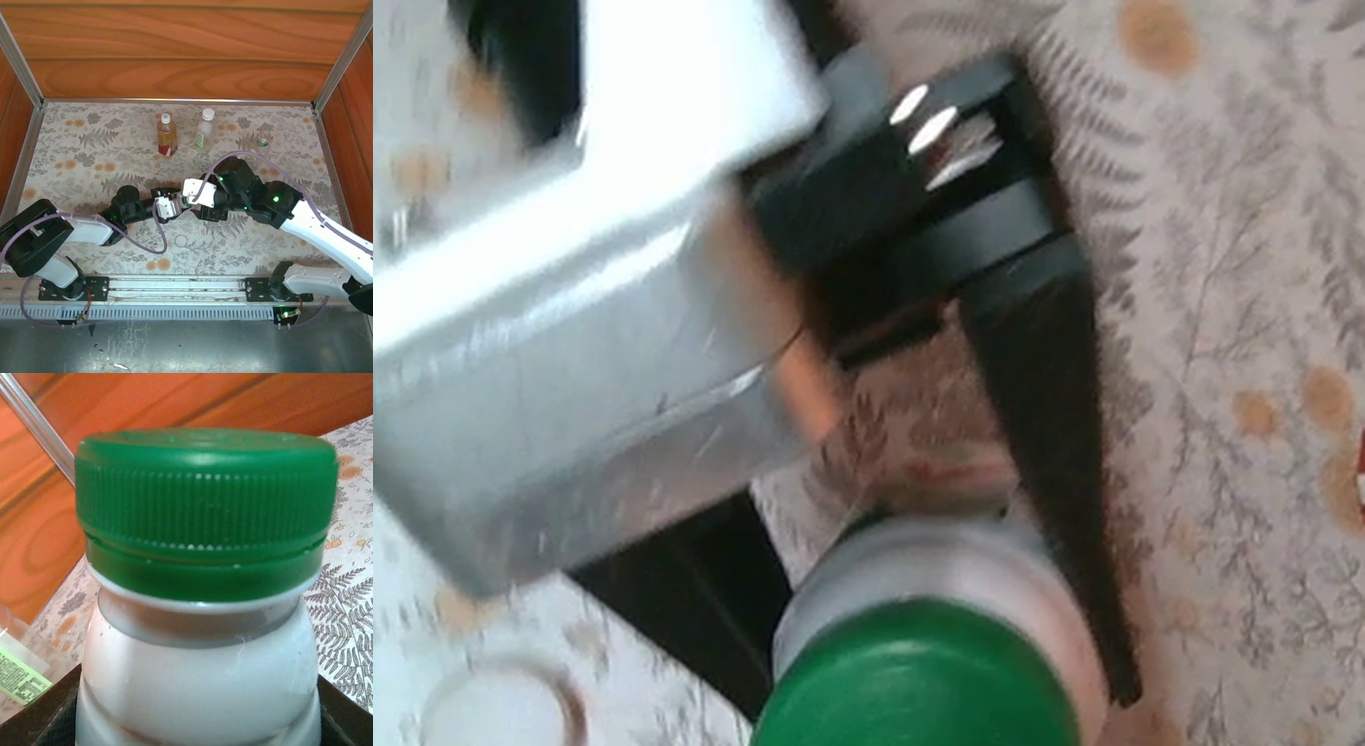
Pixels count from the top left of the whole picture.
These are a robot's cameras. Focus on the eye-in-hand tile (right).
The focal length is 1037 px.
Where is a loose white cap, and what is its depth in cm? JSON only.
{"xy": [504, 731], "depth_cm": 29.2}
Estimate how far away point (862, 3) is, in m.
0.40
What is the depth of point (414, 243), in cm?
9.4
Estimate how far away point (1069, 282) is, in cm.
14.2
